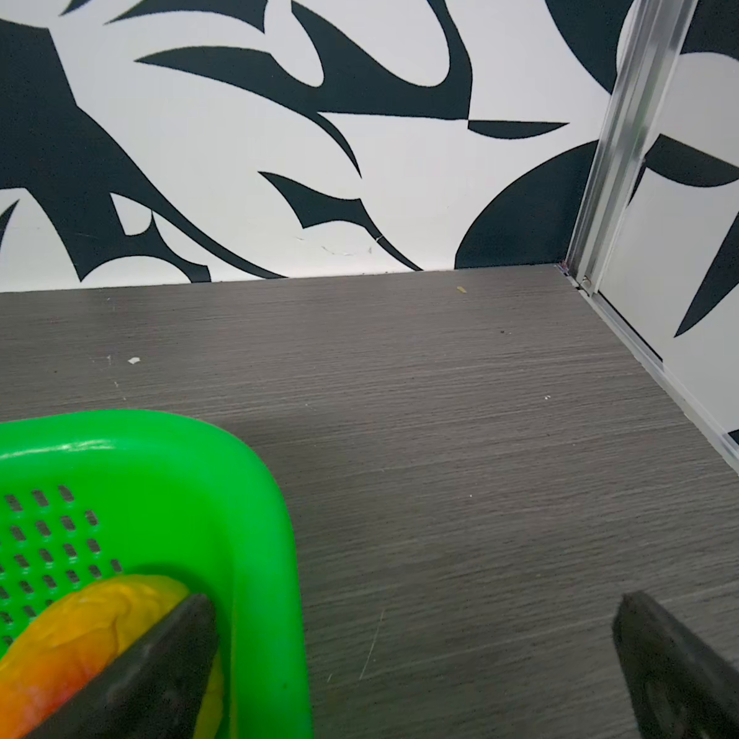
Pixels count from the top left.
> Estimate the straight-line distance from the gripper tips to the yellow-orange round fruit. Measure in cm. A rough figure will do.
Approximately 10 centimetres
